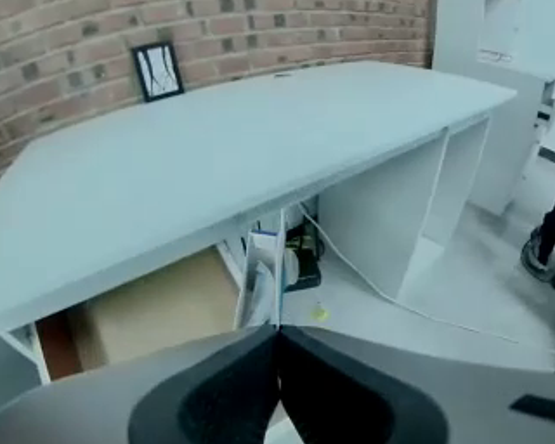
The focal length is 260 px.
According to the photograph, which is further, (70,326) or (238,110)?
(238,110)

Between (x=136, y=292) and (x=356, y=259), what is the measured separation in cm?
84.3

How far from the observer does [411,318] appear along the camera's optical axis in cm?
87.3

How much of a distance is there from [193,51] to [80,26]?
309 millimetres

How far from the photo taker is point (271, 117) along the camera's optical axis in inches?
16.96

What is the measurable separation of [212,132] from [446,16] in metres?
1.423

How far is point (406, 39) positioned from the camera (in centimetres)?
105.2

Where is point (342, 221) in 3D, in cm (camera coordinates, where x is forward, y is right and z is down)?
(101.4, 25.5, -0.2)

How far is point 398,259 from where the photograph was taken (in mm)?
821

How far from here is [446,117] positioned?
0.382 metres

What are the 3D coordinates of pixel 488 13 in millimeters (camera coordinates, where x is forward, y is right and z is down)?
(1187, 1472, -1403)

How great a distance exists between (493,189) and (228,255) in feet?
5.010

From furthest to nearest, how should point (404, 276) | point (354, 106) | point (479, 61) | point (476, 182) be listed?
point (476, 182)
point (479, 61)
point (404, 276)
point (354, 106)

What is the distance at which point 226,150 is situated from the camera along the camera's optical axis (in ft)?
1.115

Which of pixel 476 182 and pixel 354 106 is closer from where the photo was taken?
pixel 354 106

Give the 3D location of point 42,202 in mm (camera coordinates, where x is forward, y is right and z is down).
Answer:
(279, -312, -20)

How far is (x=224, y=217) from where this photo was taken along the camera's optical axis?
244mm

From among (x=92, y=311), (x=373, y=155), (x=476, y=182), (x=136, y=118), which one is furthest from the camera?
(x=476, y=182)

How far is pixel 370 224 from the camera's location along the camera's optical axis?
87.5cm

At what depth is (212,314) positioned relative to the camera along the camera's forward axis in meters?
0.393

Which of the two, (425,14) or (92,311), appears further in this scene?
(425,14)

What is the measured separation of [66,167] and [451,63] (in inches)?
63.89

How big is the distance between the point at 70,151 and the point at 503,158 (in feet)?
5.606
